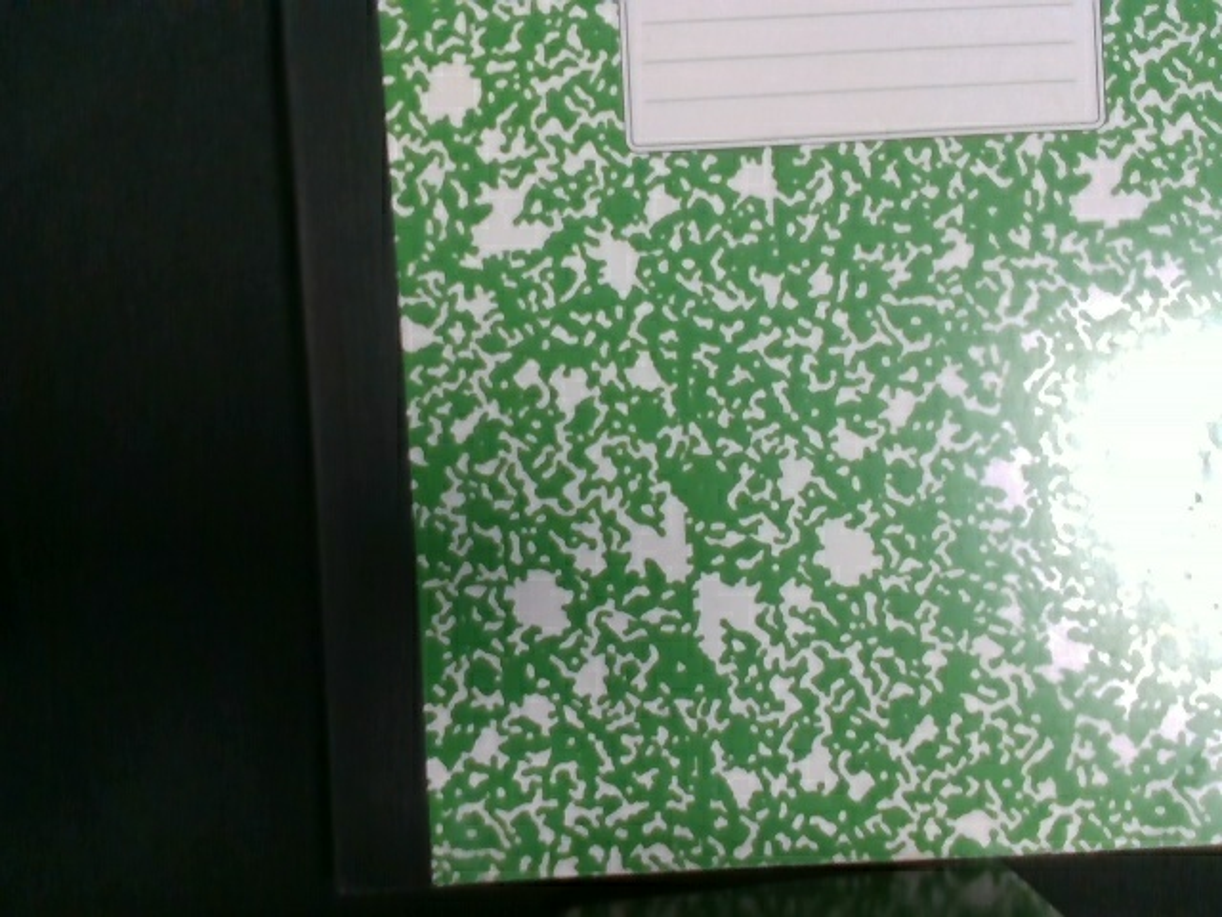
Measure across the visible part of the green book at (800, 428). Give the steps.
Real size ≈ 13.5 cm
Endpoints: (800, 144), (800, 862)
Size in pixels = 862 − 144 = 718 px
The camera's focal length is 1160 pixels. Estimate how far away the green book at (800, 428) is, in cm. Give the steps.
Distance = focal length × real size / size in pixels = 1160 × 13.5 / 718 = 21.8 cm
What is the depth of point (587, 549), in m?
0.220
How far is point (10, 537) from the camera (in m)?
0.229
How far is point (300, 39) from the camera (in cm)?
21.9
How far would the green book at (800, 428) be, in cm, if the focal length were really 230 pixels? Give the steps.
Distance = focal length × real size / size in pixels = 230 × 13.5 / 718 = 4.3 cm
